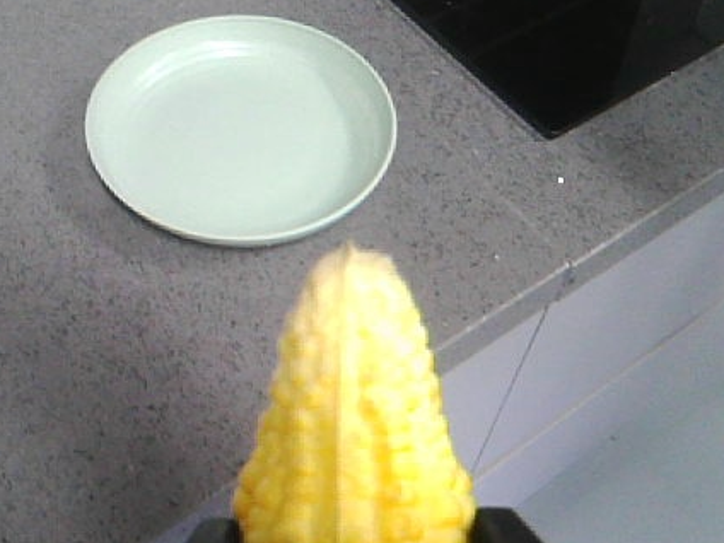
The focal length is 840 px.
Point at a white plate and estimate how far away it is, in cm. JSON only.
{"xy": [243, 130], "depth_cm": 56.6}
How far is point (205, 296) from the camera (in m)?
0.503
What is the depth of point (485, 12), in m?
0.649
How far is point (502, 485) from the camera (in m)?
1.009
